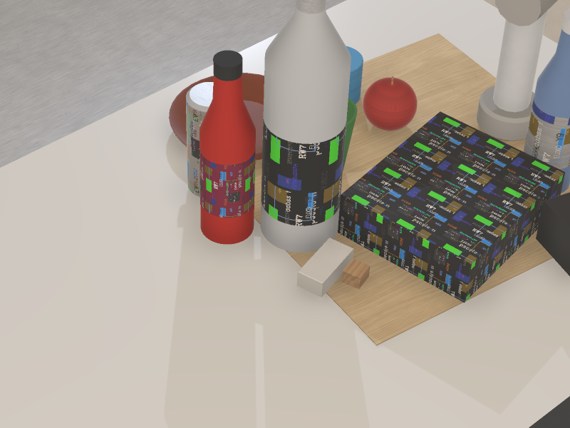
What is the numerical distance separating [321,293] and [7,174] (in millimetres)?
411

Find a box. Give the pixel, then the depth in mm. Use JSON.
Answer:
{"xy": [449, 205], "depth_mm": 1518}

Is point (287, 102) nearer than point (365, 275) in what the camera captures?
Yes

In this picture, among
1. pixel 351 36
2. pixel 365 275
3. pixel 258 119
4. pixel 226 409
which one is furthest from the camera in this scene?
pixel 351 36

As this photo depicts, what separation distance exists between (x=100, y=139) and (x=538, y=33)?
0.534 m

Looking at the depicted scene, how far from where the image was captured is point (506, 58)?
1640 millimetres

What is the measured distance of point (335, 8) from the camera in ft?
6.240

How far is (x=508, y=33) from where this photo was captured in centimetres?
162.0

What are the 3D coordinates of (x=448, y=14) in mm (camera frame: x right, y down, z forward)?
(223, -272, 1899)

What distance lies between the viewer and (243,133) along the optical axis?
4.774 feet

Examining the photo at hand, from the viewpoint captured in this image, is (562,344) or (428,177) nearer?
(562,344)

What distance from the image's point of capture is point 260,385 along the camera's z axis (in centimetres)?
139.6

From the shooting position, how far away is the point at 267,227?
1539 mm

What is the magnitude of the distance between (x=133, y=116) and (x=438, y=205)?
0.418m

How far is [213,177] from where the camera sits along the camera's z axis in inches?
58.50

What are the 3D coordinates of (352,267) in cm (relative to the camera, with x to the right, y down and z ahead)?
(7.3, 5.7, 150.0)

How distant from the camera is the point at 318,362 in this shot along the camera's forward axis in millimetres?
1421

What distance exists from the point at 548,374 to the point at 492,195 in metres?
0.221
